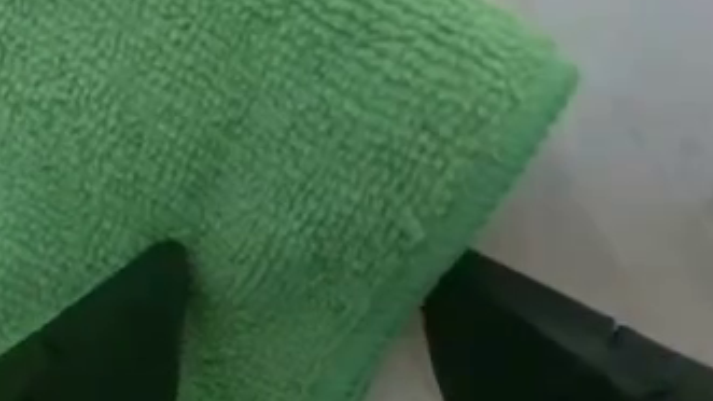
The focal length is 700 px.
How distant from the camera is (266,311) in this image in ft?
0.314

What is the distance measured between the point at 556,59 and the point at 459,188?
0.79 inches

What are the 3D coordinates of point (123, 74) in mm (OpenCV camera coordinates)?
(-32, -17, 92)

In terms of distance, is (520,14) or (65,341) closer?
(65,341)

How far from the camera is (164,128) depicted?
9.3 centimetres

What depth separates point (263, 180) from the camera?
9.3 centimetres

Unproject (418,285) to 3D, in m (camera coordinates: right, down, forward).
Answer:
(0.008, 0.011, 0.094)

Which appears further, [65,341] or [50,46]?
[50,46]

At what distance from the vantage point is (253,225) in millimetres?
94

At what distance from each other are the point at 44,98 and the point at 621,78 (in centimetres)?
7.6

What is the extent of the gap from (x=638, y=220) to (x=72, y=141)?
75 mm

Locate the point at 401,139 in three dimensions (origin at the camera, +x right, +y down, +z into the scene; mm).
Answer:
(5, -8, 91)

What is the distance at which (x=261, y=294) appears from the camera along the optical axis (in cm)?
9.5

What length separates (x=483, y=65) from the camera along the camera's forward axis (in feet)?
0.293

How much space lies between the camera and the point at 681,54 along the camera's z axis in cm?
9.4

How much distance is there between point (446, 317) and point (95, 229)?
49 mm

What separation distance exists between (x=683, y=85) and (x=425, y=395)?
5.1 centimetres

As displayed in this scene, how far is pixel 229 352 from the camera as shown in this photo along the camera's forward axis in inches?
3.80

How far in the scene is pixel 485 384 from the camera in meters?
0.091

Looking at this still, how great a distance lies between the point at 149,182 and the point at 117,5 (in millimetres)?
25
